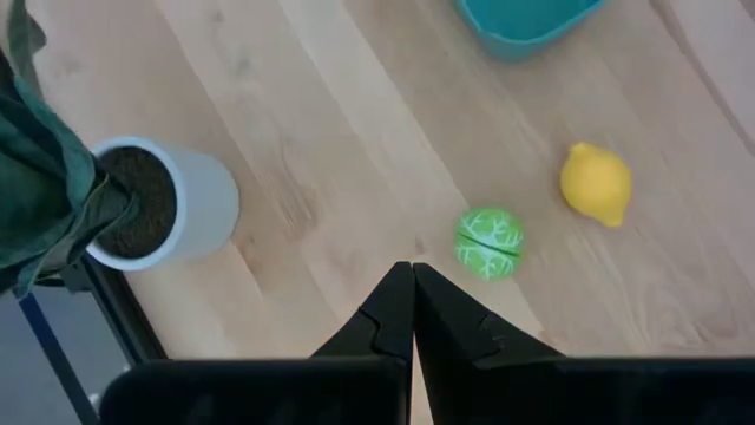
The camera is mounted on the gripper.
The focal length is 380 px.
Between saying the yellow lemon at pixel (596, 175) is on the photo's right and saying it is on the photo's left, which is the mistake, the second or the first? the second
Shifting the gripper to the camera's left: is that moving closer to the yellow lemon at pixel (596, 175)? no
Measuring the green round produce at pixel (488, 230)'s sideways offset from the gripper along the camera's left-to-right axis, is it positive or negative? positive
